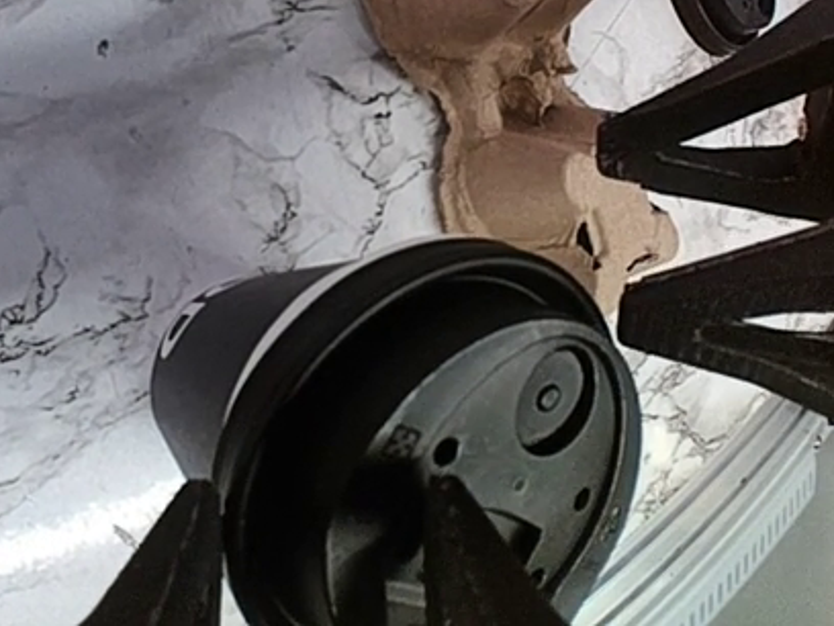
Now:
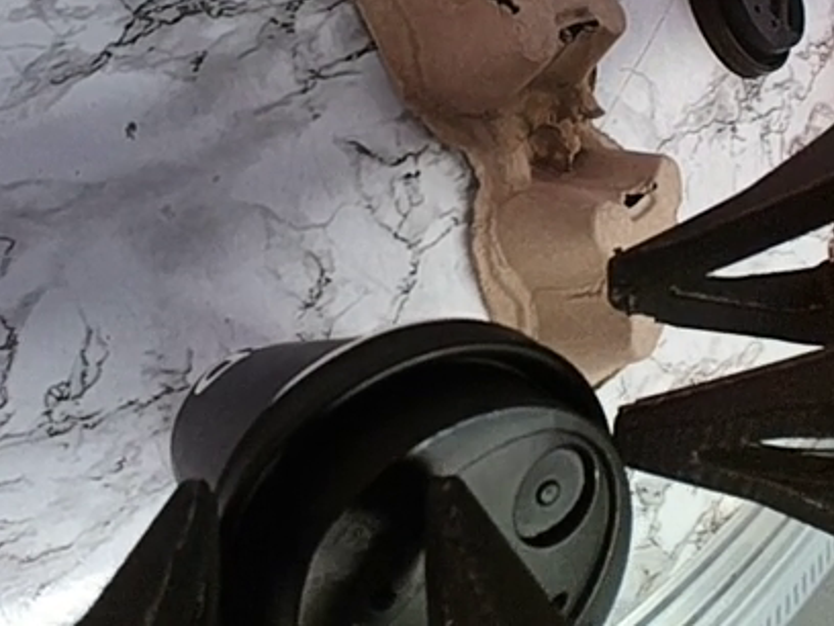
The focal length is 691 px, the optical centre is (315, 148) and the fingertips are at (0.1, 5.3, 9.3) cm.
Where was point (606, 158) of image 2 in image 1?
[576, 114]
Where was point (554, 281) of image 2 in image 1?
[521, 231]
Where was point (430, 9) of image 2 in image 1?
out of view
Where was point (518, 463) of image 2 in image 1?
[513, 377]
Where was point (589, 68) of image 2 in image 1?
[565, 24]
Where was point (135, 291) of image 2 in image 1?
[98, 213]
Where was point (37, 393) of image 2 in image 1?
out of view
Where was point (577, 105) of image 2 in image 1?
[550, 60]
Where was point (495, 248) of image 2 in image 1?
[463, 194]
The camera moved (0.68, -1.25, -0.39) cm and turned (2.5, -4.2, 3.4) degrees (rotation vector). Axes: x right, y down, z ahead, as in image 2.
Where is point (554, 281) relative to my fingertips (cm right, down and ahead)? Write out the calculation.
Same point in image 1: (521, 231)
Lens distortion: too large to triangulate
Depth by eye ≈ 23.4 cm
Right of the camera ≈ 8.6 cm
Down from the camera ≈ 4.7 cm
Offset = (right, down, depth) - fingertips = (8.6, 4.7, 23.4) - (0.1, 5.3, 9.3) = (8.5, -0.6, 14.1) cm
Between the fingers? no
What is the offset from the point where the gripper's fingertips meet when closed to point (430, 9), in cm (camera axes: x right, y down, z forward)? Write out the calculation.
Same point in image 1: out of view, so can't triangulate
Depth by eye ≈ 23.5 cm
Right of the camera = (x - centre x) · depth / focal length = (430 - 315) · 23.5 / 691 = 3.9 cm
Down from the camera = (y - centre y) · depth / focal length = (9 - 148) · 23.5 / 691 = -4.7 cm
Offset = (right, down, depth) - fingertips = (3.9, -4.7, 23.5) - (0.1, 5.3, 9.3) = (3.8, -10.0, 14.2) cm
Between the fingers? no
